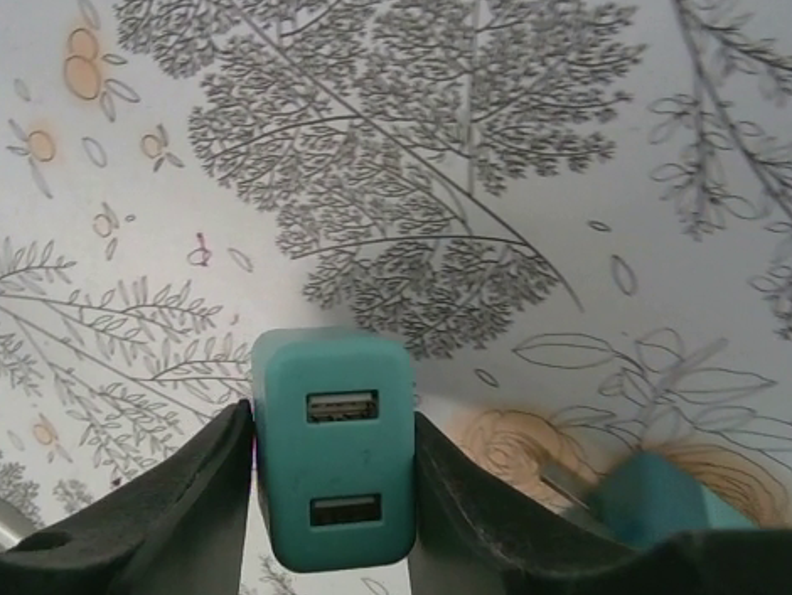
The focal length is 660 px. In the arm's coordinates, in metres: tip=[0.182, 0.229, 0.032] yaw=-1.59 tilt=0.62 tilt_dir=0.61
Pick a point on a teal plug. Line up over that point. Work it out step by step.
Teal plug: pixel (334, 390)
Spot straight below the gripper: (358, 384)
Offset right in the picture ≈ 0.014 m, ignoring height (the point only appears left of the landing spot because of the viewpoint)
Offset up in the picture ≈ 0.022 m
Picture right, in the arm's axes = (cos(yaw), sin(yaw)) = (cos(-1.59), sin(-1.59)) = (-0.019, -1.000)
Picture up, in the arm's axes = (-sin(yaw), cos(yaw)) = (1.000, -0.019)
Move = offset right × picture right + offset up × picture up = 0.014 × (-0.019, -1.000) + 0.022 × (1.000, -0.019) = (0.022, -0.014) m
New position = tip + move = (0.182, 0.229) + (0.022, -0.014) = (0.204, 0.215) m
Length of the move = √(0.022² + (-0.014)²) = 0.026 m
Lined up to begin with (within 0.02 m)? 0.026 ≥ 0.02, so no
